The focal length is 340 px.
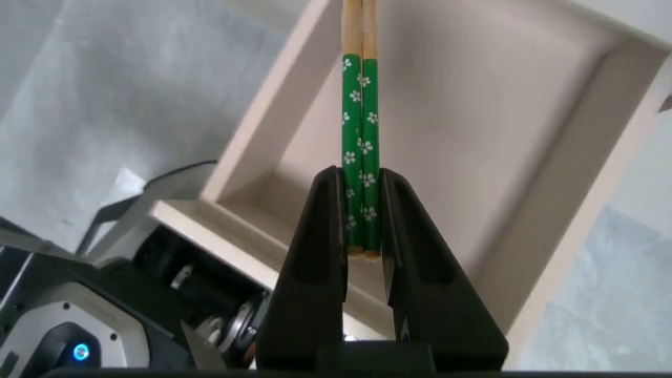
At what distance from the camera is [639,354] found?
753mm

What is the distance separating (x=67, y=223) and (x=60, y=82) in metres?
0.392

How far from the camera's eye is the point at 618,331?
0.758 m

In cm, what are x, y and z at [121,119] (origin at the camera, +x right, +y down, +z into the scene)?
(-57.2, -18.7, 92.1)

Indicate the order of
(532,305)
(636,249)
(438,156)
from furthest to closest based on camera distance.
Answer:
1. (636,249)
2. (438,156)
3. (532,305)

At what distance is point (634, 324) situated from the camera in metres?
0.752

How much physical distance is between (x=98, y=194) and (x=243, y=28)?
597 mm

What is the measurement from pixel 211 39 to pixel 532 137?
795mm

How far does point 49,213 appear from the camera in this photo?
96.0 cm

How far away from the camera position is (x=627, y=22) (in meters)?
0.275

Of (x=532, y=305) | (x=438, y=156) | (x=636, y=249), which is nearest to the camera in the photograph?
(x=532, y=305)

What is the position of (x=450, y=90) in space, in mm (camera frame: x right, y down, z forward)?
(154, -129, 453)

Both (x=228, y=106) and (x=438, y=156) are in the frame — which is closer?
(x=438, y=156)

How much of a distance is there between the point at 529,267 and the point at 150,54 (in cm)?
98.8

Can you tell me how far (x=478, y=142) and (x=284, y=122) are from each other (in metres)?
0.249

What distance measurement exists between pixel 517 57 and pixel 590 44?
8.4 centimetres

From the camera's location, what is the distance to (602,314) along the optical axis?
2.503ft

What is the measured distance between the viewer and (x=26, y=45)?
91.4 centimetres

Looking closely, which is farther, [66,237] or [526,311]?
[66,237]

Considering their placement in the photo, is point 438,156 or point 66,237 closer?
point 438,156

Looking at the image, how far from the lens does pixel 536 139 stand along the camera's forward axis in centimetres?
43.2

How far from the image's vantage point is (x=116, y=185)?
928 millimetres

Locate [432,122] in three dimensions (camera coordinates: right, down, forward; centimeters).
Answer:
(12.9, -8.7, 45.3)
